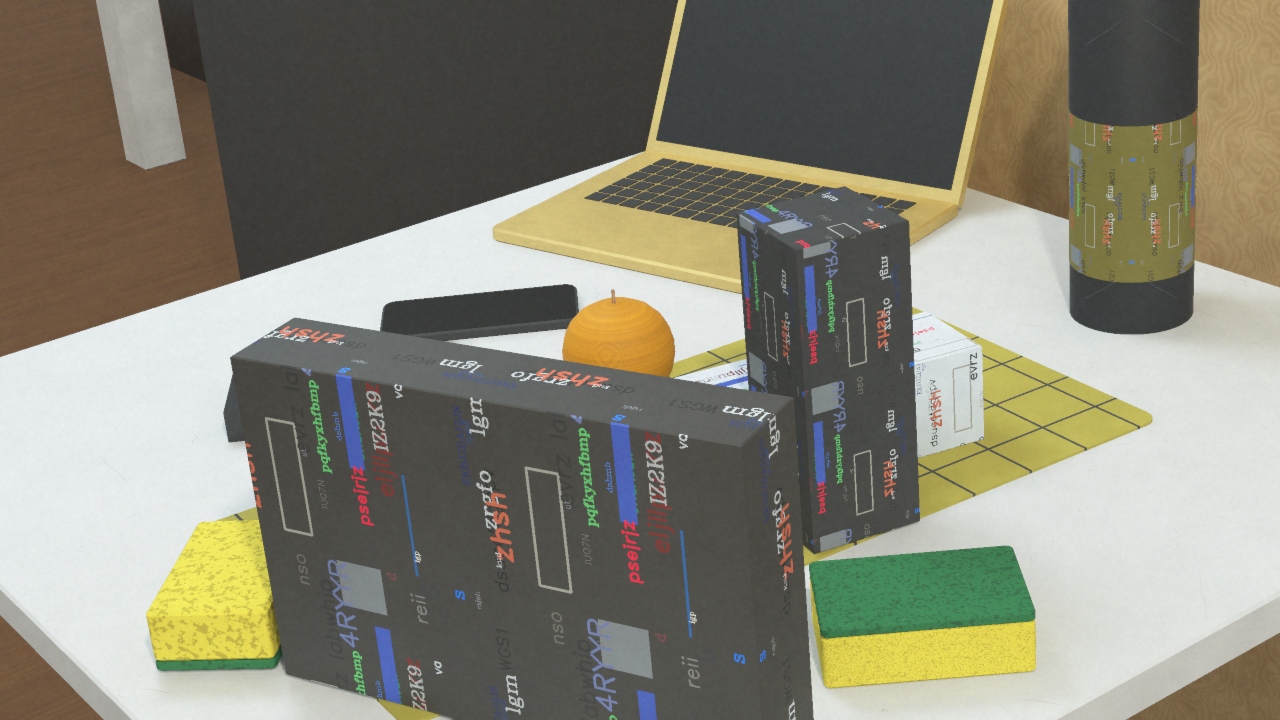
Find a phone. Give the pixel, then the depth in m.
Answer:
[483, 313], 1.660 m

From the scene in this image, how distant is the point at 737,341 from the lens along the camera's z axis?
1.587 m

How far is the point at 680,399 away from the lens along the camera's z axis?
3.427 feet

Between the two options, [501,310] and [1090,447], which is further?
[501,310]

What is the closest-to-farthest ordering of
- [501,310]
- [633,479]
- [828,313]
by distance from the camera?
[633,479] < [828,313] < [501,310]

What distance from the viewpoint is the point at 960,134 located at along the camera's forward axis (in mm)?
1782

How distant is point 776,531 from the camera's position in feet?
3.414

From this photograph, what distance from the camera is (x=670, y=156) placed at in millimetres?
1946

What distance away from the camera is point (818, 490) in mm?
1277

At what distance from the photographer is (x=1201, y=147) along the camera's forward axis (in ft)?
5.578

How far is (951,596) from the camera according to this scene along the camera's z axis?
116.7cm

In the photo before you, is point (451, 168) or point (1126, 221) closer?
point (1126, 221)

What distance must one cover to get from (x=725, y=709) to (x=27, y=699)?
1.618m

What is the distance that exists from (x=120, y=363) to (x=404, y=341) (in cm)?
58.2

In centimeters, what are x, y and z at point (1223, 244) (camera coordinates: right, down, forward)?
(45.9, -9.1, 171.3)

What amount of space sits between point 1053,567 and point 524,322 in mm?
520

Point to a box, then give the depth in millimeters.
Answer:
(525, 530), 1083 millimeters

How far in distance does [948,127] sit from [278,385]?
32.23 inches

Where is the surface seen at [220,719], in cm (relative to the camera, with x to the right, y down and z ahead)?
(-22.9, 19.6, 118.8)
